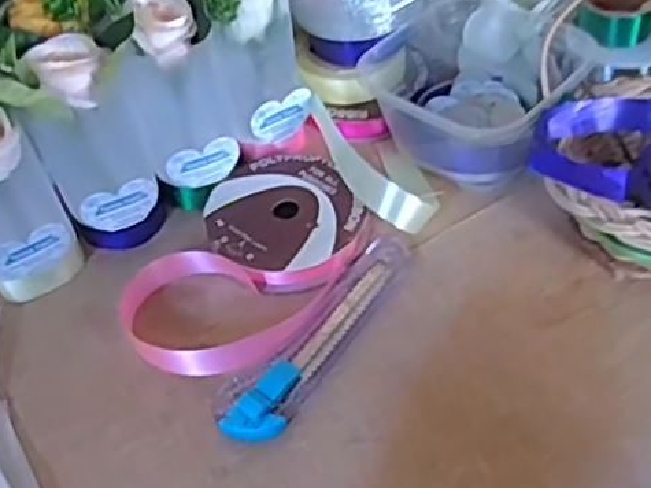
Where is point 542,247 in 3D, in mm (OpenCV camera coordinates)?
(122, 2, 458)

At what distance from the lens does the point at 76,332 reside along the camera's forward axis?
0.46 metres

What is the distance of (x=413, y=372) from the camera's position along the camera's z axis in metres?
0.41

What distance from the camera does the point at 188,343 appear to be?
0.44 m

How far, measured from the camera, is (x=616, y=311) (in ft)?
1.38

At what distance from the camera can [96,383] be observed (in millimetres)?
430

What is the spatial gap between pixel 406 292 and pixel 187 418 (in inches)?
5.27

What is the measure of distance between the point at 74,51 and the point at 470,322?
0.832 feet

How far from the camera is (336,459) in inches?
15.21

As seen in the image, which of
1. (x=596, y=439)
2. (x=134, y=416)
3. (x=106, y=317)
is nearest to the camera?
(x=596, y=439)

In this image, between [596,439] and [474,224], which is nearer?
[596,439]

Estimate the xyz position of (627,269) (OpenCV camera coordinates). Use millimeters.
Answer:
(161, 14, 434)

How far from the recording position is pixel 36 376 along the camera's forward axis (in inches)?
17.28

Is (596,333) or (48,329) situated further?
(48,329)

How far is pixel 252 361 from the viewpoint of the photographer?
426 mm

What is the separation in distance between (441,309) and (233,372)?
4.55 inches

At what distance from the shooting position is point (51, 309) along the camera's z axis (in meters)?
0.47

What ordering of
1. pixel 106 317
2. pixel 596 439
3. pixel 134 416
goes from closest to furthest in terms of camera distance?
pixel 596 439
pixel 134 416
pixel 106 317

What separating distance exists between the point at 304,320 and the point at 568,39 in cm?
24.3

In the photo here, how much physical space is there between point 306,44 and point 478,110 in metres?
0.12

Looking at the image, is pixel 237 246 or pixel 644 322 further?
pixel 237 246

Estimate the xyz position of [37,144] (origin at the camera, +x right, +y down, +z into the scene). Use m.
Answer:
(-0.159, -0.055, 0.449)

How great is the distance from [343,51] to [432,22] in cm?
7.5
